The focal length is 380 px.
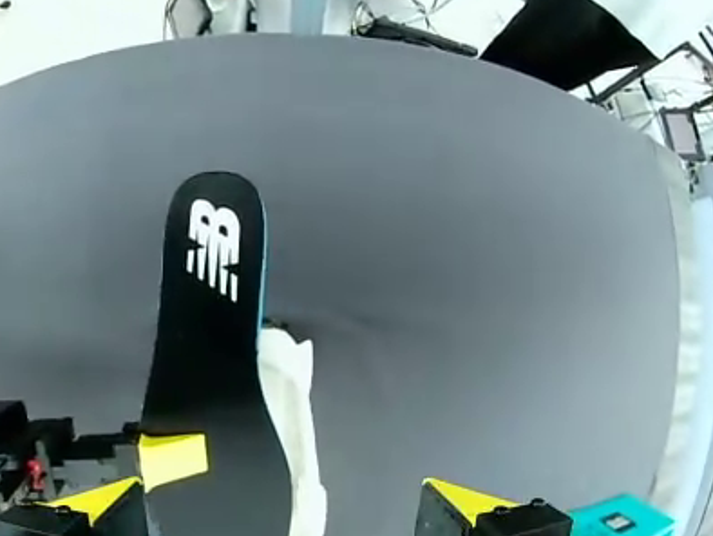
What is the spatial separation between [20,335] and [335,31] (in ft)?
2.91

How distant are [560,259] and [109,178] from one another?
1.887 ft

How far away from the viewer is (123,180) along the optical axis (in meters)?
0.38

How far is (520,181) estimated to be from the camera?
1.561 feet

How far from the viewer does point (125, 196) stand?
374 mm

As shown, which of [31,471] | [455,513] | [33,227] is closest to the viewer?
[455,513]

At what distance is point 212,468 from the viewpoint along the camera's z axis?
0.18 metres

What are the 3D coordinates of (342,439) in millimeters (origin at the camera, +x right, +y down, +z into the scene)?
(-11, 184, 385)

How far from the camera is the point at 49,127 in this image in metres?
0.36

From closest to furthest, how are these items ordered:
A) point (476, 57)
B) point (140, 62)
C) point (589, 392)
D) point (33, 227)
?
point (33, 227)
point (140, 62)
point (589, 392)
point (476, 57)

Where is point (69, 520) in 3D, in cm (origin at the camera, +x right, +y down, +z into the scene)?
(-6.1, 5.3, 5.1)

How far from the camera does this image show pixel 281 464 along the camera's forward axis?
191mm

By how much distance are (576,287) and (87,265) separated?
24.43 inches

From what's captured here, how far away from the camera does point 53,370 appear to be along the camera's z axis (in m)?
0.33

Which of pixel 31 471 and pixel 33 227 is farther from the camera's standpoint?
pixel 33 227

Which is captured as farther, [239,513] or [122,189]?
[122,189]

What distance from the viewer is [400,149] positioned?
44.5cm

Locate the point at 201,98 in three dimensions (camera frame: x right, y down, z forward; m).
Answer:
(-0.174, -0.214, 0.407)

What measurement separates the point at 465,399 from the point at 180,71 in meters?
0.53

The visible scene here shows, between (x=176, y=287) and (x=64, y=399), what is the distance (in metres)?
0.30

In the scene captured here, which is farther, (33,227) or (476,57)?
(476,57)

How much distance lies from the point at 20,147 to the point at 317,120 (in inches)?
15.75

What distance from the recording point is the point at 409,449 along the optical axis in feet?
1.31
